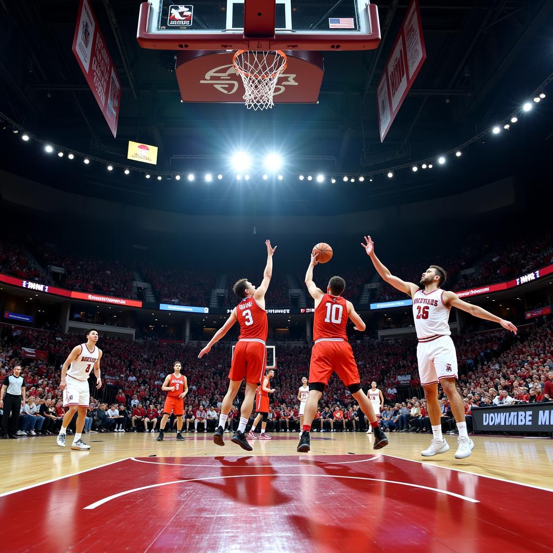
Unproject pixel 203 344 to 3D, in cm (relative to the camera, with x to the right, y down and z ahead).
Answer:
(-539, 503, 3139)

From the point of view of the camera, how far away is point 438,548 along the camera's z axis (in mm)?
1775

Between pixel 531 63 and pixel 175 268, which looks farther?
pixel 175 268

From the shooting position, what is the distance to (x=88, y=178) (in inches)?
1097

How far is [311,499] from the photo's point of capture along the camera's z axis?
2.83 meters

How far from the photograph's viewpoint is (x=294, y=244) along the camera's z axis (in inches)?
1404

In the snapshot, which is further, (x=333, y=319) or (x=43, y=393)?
(x=43, y=393)

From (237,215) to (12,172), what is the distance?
51.2 feet

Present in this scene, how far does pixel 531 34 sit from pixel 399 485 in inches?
686

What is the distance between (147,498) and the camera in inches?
114

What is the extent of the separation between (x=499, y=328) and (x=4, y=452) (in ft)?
88.9

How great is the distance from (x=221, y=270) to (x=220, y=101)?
2580 centimetres

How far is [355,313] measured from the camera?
5652 millimetres

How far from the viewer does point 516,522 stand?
2180 millimetres

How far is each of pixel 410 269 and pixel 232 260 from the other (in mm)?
14516

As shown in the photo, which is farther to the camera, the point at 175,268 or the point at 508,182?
the point at 175,268

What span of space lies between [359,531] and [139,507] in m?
1.38

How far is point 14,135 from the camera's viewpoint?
21469 mm

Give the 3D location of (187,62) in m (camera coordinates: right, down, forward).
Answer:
(-1.96, -4.69, 9.27)

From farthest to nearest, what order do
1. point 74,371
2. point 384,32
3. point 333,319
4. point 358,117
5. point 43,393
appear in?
1. point 358,117
2. point 43,393
3. point 384,32
4. point 74,371
5. point 333,319

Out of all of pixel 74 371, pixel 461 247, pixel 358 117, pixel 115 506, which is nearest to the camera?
pixel 115 506

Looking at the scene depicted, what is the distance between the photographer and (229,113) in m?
20.3

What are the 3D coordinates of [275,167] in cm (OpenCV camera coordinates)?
(-4, -597, 2322)
